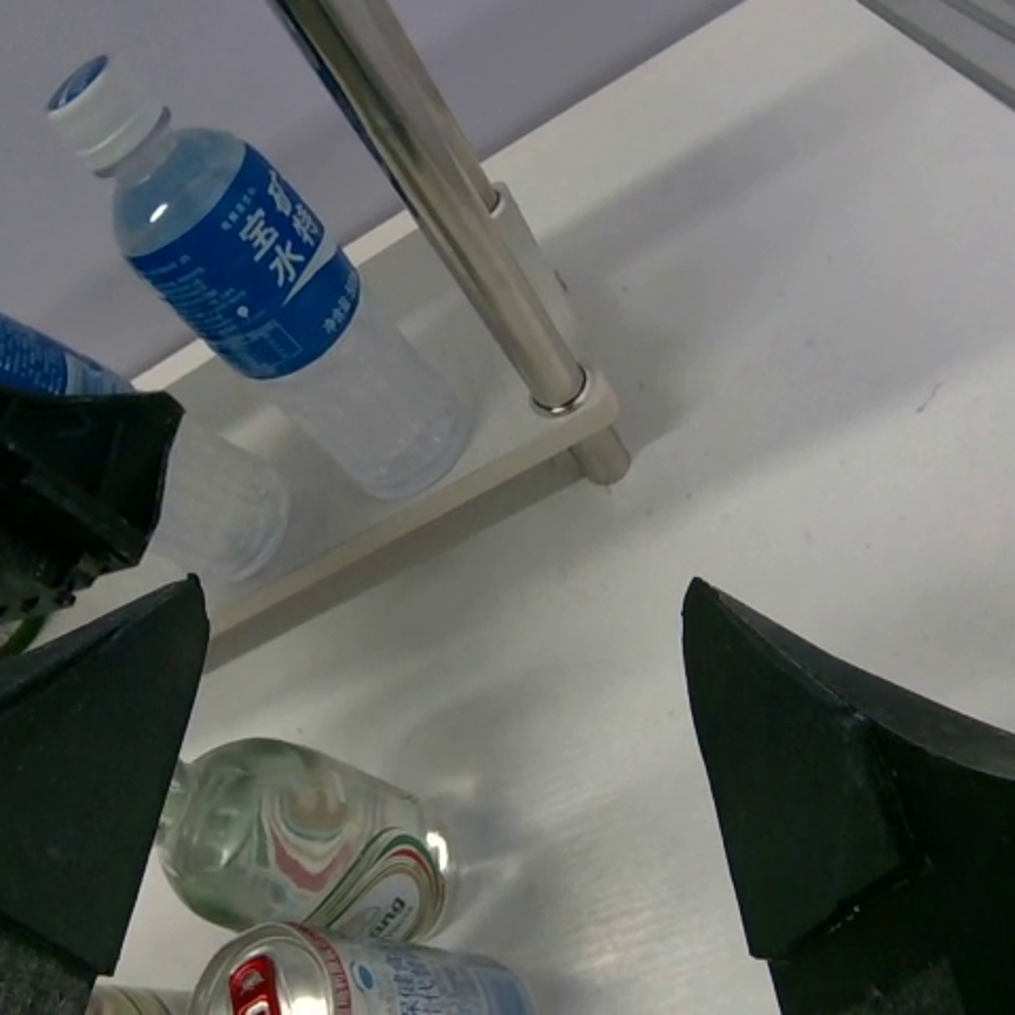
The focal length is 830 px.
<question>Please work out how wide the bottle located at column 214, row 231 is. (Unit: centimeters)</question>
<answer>about 6.1 cm</answer>
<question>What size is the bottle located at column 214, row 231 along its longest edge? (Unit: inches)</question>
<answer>about 8.2 in</answer>
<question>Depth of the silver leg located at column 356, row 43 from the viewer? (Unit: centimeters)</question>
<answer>about 24.3 cm</answer>
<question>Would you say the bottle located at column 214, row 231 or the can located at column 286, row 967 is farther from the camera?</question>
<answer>the bottle</answer>
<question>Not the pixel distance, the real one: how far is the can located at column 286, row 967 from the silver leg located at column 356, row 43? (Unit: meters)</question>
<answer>about 0.264 m</answer>
